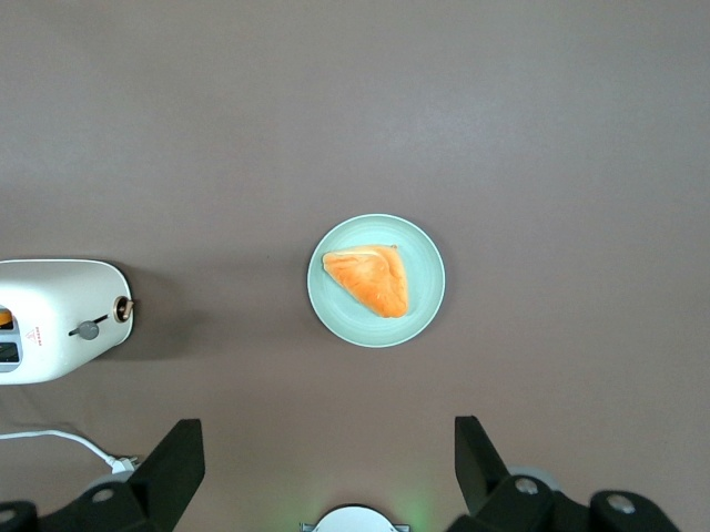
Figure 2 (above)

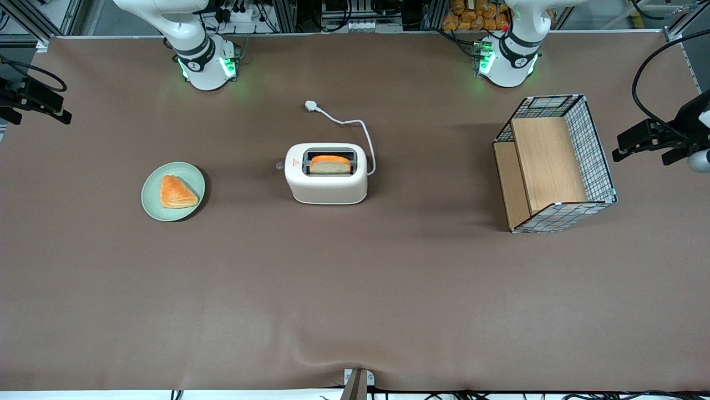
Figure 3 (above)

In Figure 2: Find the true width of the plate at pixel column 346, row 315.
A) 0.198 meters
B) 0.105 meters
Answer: A
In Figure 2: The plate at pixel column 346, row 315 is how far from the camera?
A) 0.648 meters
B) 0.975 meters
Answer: A
